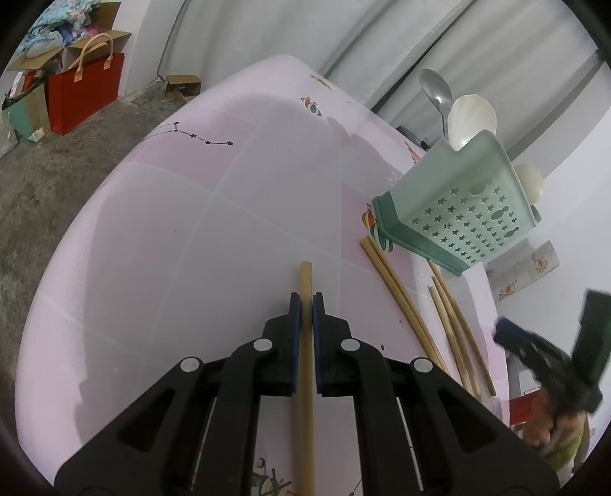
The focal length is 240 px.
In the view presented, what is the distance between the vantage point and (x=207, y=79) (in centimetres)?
81.8

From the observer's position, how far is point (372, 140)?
367 mm

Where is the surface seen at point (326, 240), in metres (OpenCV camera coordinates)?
(0.014, -0.002, 0.167)

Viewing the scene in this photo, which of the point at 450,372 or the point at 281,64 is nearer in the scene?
the point at 450,372

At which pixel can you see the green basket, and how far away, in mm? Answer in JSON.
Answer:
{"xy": [458, 206], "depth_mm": 180}

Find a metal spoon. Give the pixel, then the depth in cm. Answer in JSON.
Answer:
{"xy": [435, 92], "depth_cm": 15.7}

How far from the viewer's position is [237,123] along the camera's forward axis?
7.21 inches

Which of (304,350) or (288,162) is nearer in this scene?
(304,350)

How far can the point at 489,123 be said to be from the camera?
0.16 metres

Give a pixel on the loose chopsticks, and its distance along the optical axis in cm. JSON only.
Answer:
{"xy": [445, 318], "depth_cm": 20.3}

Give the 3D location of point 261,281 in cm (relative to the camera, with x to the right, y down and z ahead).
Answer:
(-2.4, 2.1, 12.2)

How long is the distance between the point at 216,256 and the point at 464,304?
0.30 metres

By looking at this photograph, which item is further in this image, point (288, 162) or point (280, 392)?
point (288, 162)

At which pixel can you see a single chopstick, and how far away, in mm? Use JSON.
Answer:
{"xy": [306, 282], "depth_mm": 129}

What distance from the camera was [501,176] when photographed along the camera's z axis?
14.4cm

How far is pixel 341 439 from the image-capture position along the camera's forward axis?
0.09 meters

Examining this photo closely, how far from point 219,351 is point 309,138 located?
0.22 metres

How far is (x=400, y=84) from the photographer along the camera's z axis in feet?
2.74

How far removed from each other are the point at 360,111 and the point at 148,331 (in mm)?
536

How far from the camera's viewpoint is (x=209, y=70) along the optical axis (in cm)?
78.3

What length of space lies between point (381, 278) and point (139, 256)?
0.17 metres
